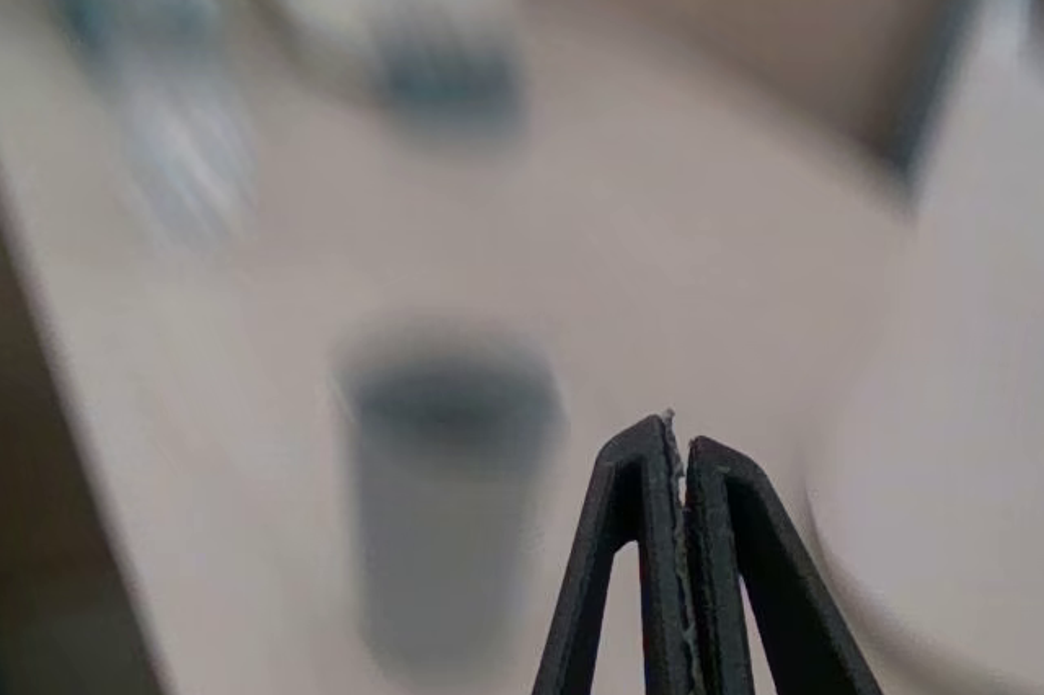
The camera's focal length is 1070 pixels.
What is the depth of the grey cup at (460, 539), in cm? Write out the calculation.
Real span ≈ 12.5 cm
Opposite edges: (449, 344), (468, 668)
Span in the image = sqrt((468 - 449)^2 + (668 - 344)^2) = 325 px
Distance from the camera = focal length * real span / span in the image = 1070 * 12.5 / 325 = 41.2 cm
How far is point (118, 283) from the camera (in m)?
0.617
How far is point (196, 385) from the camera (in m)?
0.546
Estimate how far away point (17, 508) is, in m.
1.385
